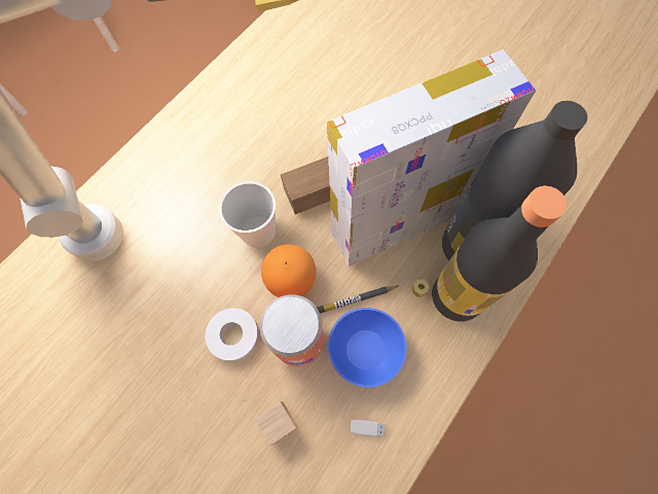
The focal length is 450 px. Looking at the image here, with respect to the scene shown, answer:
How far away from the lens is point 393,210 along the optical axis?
0.546 m

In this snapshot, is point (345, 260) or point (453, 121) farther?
point (345, 260)

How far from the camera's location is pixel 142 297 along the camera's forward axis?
0.661 meters

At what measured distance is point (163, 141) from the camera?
0.756 metres

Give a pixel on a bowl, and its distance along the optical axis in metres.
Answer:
[367,347], 0.624 metres

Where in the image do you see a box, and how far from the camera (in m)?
[417,152], 0.437 m

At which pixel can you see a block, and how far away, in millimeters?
[307, 185], 664 millimeters

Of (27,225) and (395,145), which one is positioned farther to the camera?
(27,225)

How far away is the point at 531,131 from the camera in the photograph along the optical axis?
0.421 meters

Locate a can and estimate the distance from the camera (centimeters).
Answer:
(293,329), 52.9 centimeters

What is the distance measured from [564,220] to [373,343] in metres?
0.350

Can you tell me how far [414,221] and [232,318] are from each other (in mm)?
286

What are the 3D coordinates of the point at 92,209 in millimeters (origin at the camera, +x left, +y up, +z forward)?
(355, 56, 675)

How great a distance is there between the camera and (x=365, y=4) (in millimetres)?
854

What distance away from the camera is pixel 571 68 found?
789 millimetres

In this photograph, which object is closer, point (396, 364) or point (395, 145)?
point (395, 145)

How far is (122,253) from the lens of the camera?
686 millimetres

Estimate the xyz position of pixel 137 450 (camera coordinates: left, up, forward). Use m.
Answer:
(0.250, -0.265, 0.588)

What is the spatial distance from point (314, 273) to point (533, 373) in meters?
0.848

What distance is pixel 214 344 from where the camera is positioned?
61.6 centimetres

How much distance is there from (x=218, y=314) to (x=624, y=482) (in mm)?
1093
